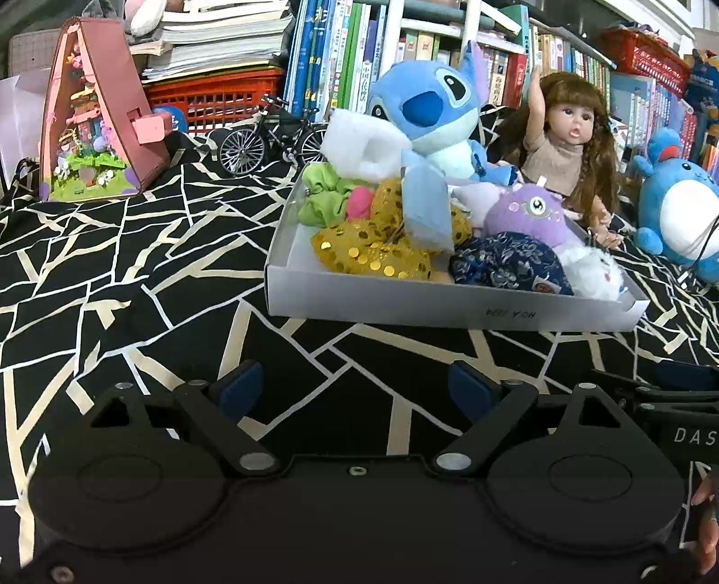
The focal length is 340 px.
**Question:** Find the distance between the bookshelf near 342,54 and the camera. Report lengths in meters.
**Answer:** ~0.39 meters

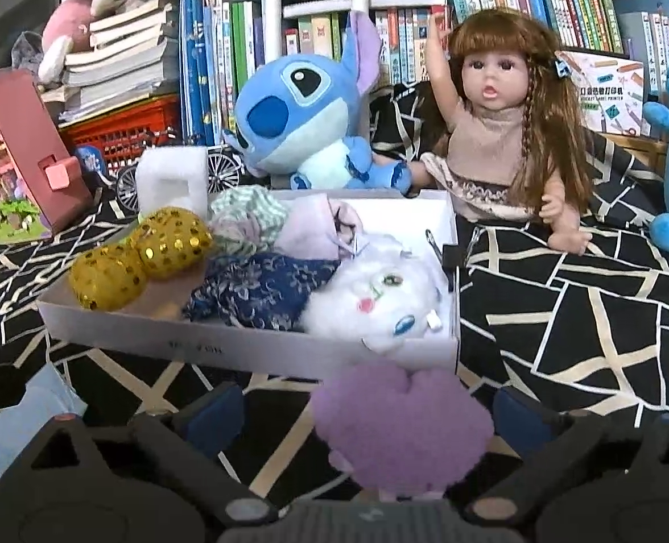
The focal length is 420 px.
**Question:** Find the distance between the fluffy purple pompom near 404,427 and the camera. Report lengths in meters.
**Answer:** ~0.16 meters

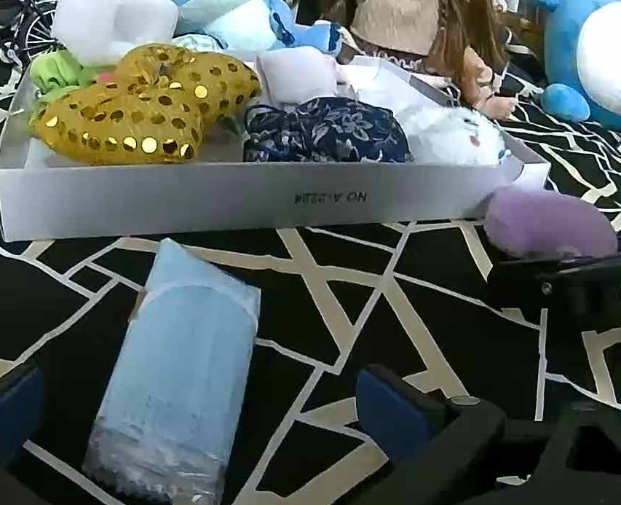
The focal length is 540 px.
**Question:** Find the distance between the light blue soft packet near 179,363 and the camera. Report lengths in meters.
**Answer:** ~0.15 meters

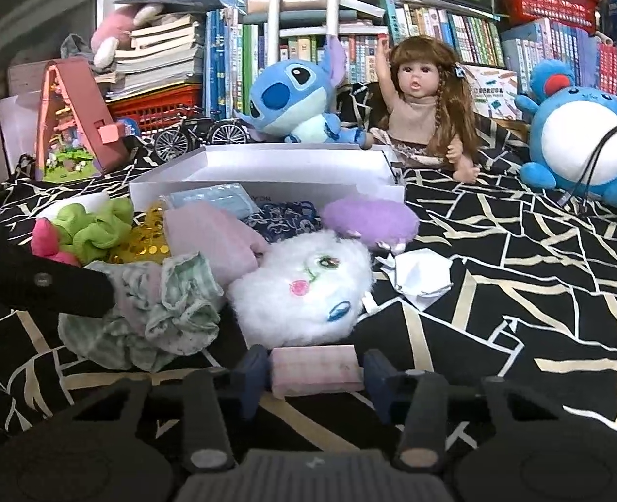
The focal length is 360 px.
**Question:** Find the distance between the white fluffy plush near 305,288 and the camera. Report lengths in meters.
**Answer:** ~0.18 meters

